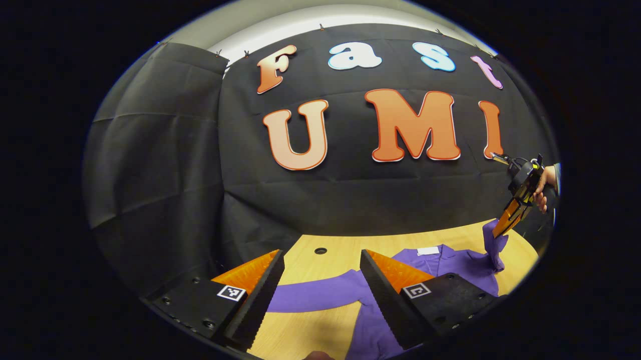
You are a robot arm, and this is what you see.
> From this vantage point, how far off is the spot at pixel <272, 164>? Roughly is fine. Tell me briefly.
Estimated at 794 mm.
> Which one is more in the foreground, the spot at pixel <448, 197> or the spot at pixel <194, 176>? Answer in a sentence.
The spot at pixel <448, 197> is the nearer one.
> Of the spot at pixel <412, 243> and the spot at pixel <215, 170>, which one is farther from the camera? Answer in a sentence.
It would be the spot at pixel <215, 170>.
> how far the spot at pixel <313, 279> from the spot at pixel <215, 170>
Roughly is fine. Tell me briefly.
Around 818 mm, point to point.
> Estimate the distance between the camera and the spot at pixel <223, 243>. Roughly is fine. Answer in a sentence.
That's 803 mm.
